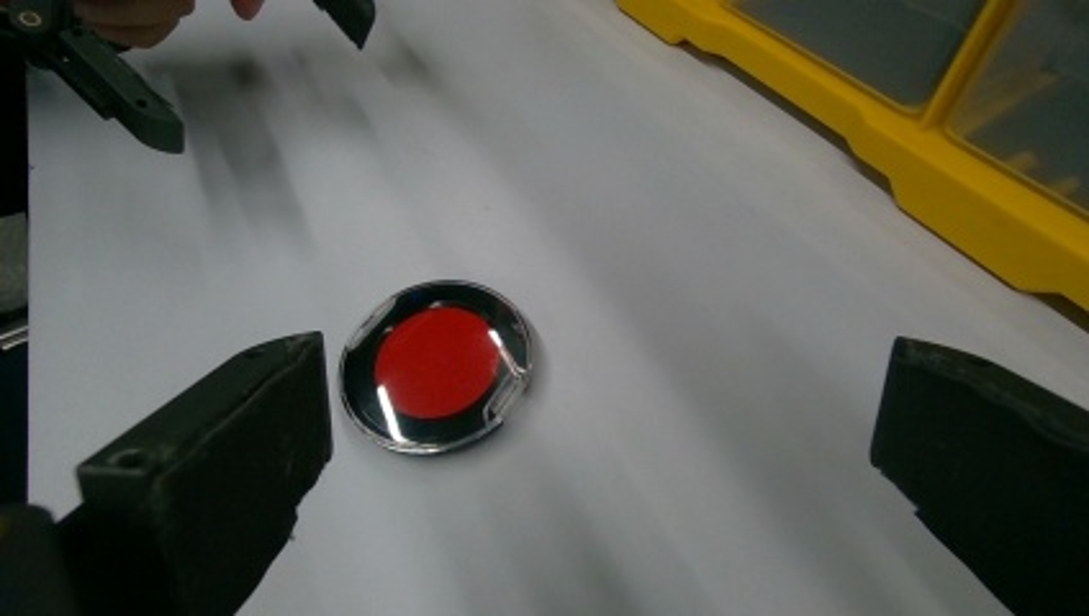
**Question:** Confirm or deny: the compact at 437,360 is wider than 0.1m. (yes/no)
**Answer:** no

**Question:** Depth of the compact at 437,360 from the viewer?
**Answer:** 179mm

